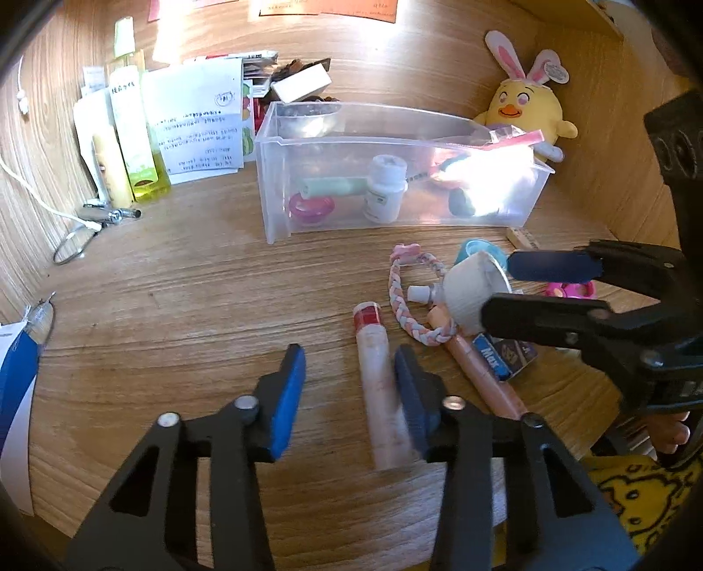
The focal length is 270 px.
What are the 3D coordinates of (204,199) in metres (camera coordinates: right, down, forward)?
(-0.147, -0.086, 0.231)

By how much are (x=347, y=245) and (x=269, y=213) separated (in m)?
0.06

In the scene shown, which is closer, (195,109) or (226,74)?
(226,74)

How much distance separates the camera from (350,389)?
0.12m

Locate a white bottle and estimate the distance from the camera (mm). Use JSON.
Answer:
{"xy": [387, 185], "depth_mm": 178}

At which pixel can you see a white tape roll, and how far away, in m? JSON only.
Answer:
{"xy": [470, 292], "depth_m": 0.115}

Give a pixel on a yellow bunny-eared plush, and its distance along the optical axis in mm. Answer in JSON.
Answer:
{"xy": [525, 106], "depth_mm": 297}

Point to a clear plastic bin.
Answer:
[273, 185]

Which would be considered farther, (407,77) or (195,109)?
(407,77)

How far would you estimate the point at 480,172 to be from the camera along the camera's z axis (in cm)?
18.2

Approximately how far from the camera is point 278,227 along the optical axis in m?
0.18

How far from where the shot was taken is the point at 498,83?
0.36 m

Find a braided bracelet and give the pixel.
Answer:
(400, 305)

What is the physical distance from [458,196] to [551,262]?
99 millimetres

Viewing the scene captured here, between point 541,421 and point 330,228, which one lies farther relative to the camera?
point 330,228

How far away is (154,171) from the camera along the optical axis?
210 millimetres

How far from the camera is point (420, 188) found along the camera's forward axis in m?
0.19

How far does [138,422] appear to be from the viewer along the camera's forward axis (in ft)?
0.30

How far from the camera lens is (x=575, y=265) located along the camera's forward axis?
0.367 ft

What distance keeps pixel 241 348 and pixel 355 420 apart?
6.8cm

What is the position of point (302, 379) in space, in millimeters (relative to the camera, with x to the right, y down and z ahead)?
(-21, 40, 109)

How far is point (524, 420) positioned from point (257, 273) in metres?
0.16

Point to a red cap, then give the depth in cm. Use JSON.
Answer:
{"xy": [367, 316], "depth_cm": 13.4}
